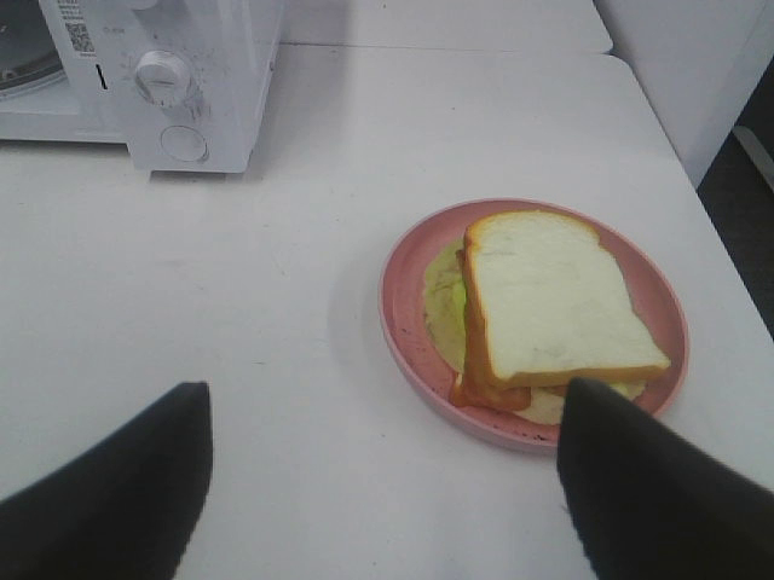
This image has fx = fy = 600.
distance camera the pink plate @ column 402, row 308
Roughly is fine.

That's 43 cm.

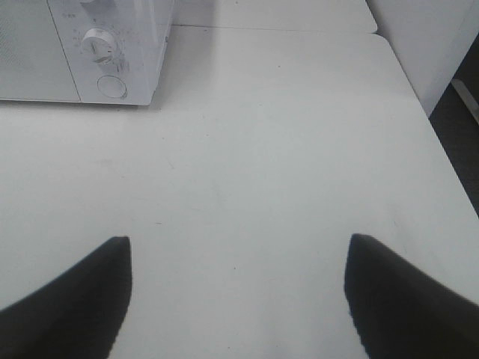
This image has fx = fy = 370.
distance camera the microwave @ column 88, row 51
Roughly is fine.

That's 43 cm.

